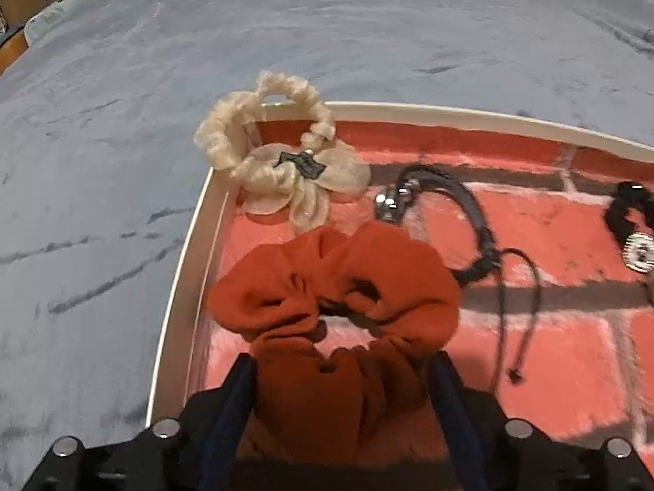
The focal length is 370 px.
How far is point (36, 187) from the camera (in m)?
0.21
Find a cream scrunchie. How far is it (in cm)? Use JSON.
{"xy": [229, 136], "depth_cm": 16.3}
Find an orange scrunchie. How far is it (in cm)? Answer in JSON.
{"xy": [321, 406], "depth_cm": 10.9}
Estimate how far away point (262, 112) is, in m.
0.19
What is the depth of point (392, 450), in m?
0.12
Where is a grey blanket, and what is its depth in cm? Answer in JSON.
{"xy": [97, 141], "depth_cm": 23.2}
